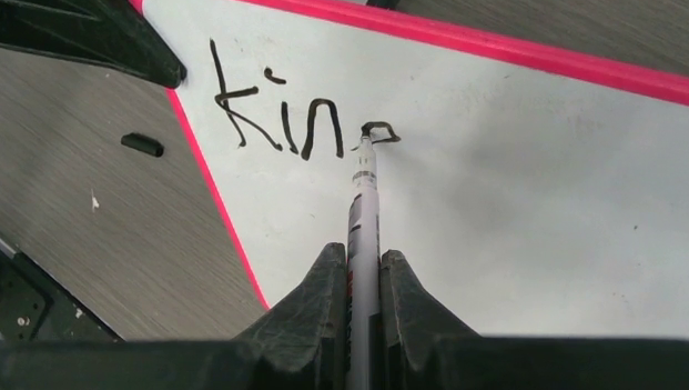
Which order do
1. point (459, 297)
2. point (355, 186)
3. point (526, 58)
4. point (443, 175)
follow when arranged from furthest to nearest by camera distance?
point (459, 297)
point (443, 175)
point (355, 186)
point (526, 58)

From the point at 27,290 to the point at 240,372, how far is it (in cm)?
59.1

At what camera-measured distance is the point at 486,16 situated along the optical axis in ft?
1.204

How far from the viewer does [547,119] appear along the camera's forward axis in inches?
5.82

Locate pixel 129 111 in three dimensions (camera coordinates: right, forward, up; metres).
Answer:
(-0.210, 0.483, 0.081)

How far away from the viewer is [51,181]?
1.707 ft

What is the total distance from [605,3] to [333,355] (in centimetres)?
36.0

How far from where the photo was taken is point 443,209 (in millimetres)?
206

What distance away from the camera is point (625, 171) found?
0.148 m

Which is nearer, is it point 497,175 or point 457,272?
point 497,175

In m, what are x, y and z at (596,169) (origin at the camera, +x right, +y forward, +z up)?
(0.083, 0.152, 0.008)

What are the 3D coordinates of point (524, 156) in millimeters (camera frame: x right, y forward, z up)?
(63, 164, 14)

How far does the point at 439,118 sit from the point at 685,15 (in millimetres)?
275

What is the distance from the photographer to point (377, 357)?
96mm

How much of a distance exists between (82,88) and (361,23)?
443 millimetres

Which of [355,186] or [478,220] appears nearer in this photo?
[355,186]

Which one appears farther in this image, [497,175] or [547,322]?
[547,322]

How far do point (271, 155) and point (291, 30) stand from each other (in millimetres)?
74

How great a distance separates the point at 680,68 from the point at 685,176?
24.2 centimetres

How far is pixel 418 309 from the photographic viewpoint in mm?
94

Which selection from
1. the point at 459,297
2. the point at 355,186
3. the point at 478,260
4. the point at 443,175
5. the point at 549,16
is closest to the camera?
the point at 355,186

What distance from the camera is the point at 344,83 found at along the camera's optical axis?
0.578 feet

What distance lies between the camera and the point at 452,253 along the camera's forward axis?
227 mm
